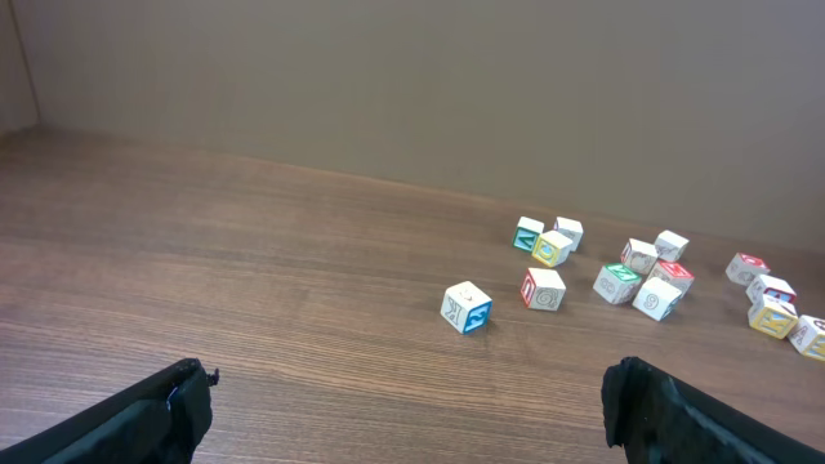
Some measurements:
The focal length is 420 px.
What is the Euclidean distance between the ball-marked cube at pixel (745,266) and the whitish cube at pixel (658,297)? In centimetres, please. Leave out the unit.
19.4
